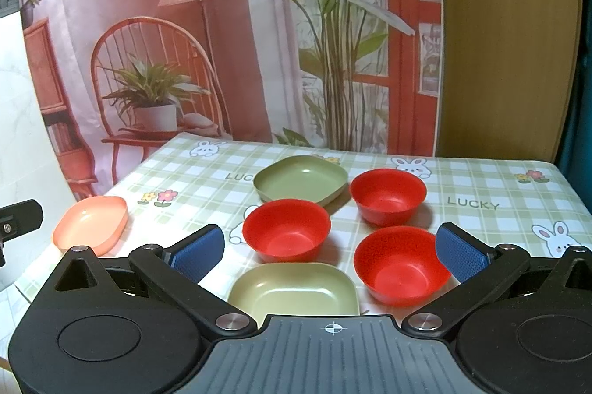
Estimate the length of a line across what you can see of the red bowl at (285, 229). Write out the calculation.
Physical span: about 12.2 cm
Opposite edges: (242, 230), (329, 230)
Span in pixels = 329 - 242 = 87 px
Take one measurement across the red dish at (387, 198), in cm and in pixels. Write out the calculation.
Physical span: about 11.8 cm
Opposite edges: (354, 200), (426, 193)
Span in pixels = sqrt((426 - 354)^2 + (200 - 193)^2) = 72 px
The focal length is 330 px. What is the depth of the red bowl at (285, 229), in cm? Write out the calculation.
Distance from the camera = focal length * physical span / span in pixels = 330 * 12.2 / 87 = 46.3 cm
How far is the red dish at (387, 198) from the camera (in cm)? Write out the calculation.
Distance from the camera = focal length * physical span / span in pixels = 330 * 11.8 / 72 = 54.1 cm
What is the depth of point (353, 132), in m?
0.776
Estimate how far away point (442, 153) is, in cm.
75.3
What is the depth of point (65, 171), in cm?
93.7
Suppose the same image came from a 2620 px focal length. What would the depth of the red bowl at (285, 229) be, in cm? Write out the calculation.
Distance from the camera = focal length * physical span / span in pixels = 2620 * 12.2 / 87 = 367.4 cm
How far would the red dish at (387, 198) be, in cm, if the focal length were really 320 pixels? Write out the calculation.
Distance from the camera = focal length * physical span / span in pixels = 320 * 11.8 / 72 = 52.4 cm
